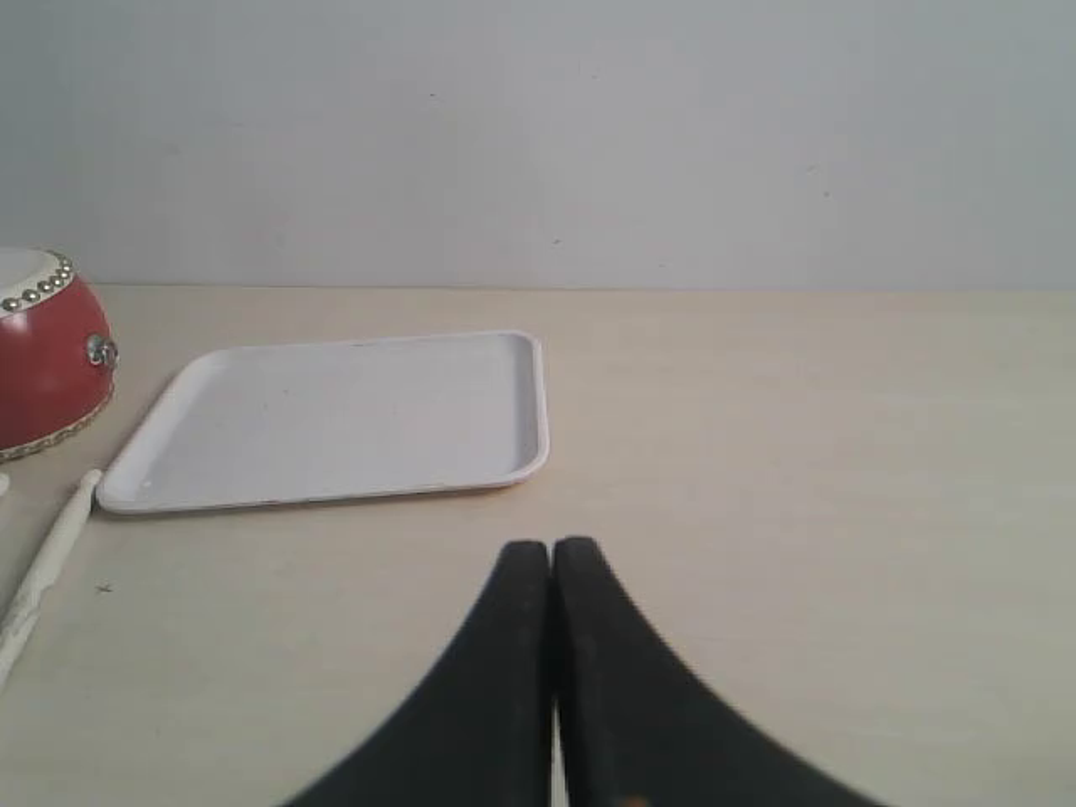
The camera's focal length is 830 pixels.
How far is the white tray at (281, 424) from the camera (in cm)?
53.4
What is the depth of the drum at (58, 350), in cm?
54.3
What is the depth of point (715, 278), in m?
0.695
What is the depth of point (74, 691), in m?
0.369
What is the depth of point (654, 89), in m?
0.624
